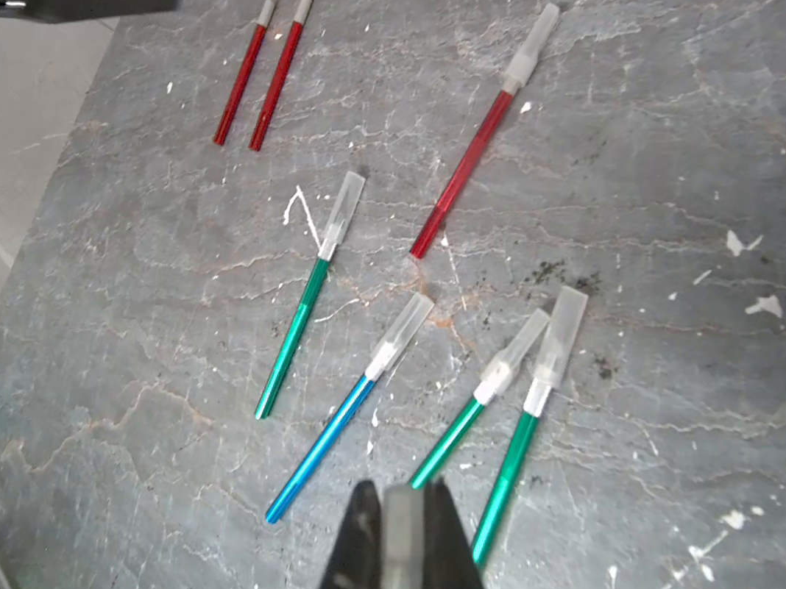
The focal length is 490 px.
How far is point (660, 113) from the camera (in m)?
0.224
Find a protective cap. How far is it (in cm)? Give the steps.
Position in the image: (351, 190)
Endpoints: (324, 259), (357, 174)
Apparent size = √((357 - 324)² + (259 - 174)²) = 91 px
True size ≈ 5.1 cm
Depth = focal length · true size / apparent size = 490 · 5.1 / 91 = 27.5 cm
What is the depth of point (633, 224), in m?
0.217
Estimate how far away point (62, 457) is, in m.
0.378
